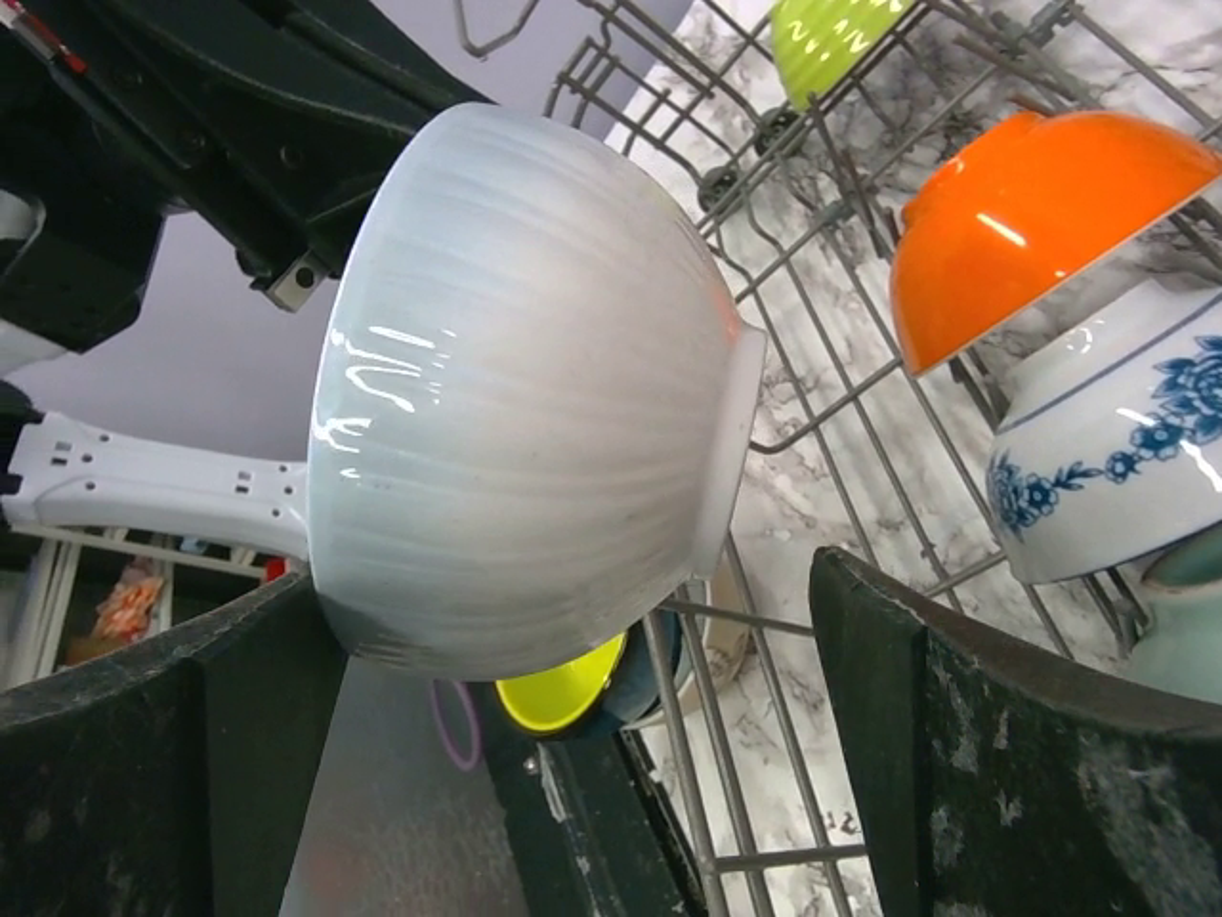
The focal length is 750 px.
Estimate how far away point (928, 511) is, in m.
0.366
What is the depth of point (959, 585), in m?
0.345
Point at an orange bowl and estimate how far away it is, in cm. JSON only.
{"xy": [1037, 199], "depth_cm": 23.1}
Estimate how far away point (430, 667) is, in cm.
13.6
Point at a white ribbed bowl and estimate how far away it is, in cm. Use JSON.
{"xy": [537, 392], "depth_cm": 11.4}
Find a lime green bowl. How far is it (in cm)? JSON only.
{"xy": [821, 37], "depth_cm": 36.9}
